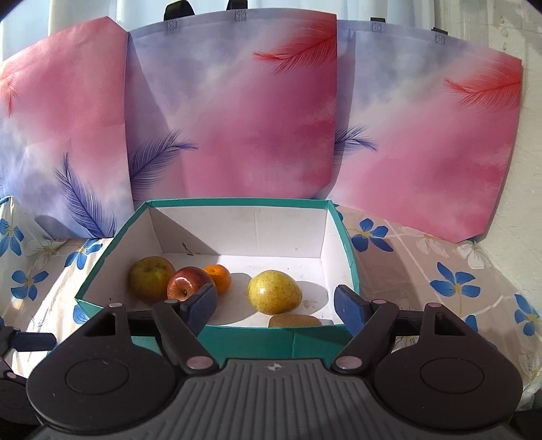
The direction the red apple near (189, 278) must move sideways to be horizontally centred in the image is right.
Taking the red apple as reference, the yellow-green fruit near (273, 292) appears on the right side in the photo.
